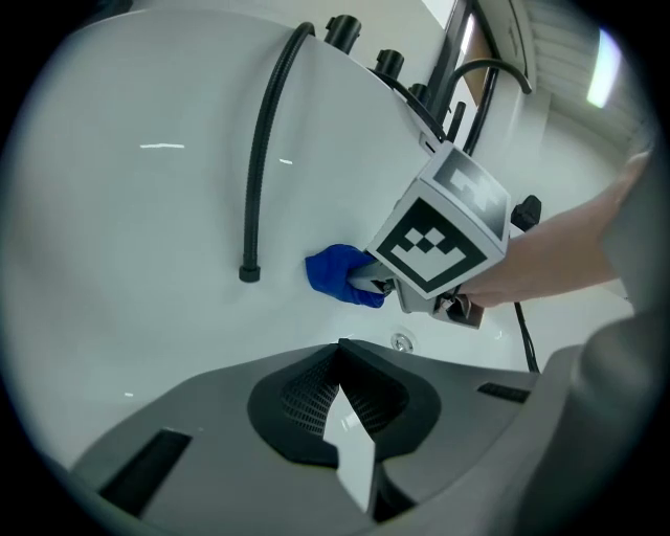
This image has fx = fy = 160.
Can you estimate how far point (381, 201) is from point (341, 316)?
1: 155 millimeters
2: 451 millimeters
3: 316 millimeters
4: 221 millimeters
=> 4
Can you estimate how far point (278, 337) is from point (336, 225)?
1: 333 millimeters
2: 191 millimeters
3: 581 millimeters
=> 2
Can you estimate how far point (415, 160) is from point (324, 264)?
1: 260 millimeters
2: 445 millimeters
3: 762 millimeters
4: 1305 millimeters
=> 1
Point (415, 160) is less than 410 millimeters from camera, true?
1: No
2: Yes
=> 2
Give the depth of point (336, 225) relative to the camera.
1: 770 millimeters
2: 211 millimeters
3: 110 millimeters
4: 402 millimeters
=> 2
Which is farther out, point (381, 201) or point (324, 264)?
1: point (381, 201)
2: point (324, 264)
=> 1
